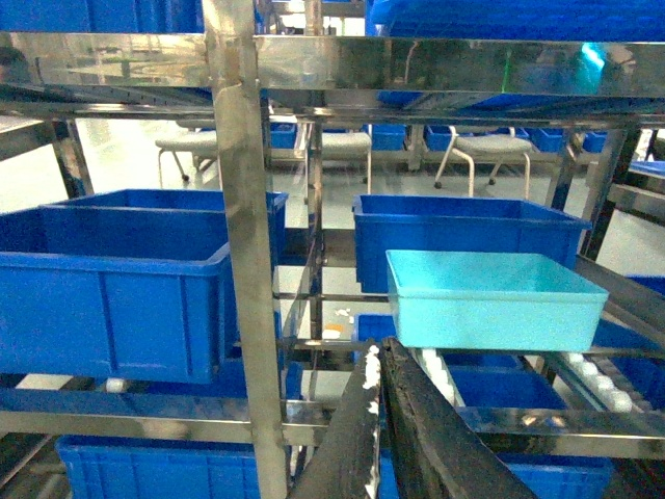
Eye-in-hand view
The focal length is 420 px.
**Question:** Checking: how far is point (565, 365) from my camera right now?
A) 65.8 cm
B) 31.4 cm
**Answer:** A

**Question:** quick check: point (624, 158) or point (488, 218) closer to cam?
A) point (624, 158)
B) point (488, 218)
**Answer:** B

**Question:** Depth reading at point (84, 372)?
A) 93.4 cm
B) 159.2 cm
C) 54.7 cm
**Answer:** C

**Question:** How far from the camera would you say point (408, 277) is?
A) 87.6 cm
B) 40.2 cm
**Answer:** A

